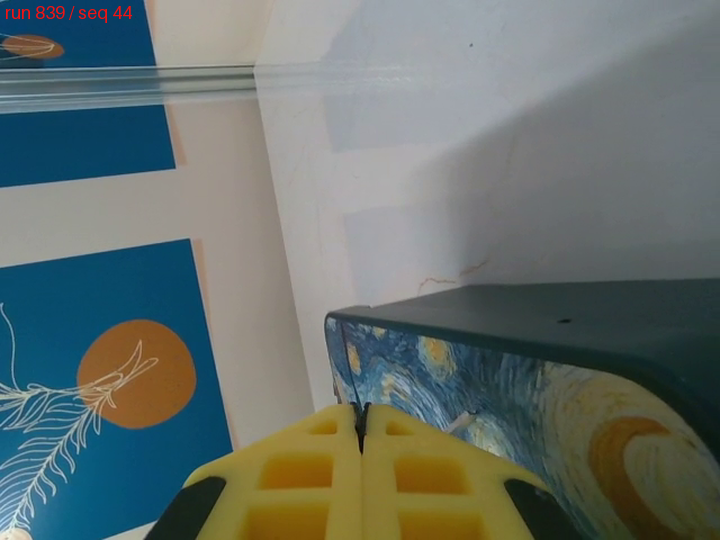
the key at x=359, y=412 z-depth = 8.5 cm
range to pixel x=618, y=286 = 13.3 cm
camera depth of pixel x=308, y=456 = 7.2 cm
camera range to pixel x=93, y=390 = 63.1 cm
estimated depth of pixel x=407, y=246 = 27.9 cm
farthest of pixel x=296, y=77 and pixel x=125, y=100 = pixel x=125, y=100
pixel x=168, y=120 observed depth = 65.8 cm
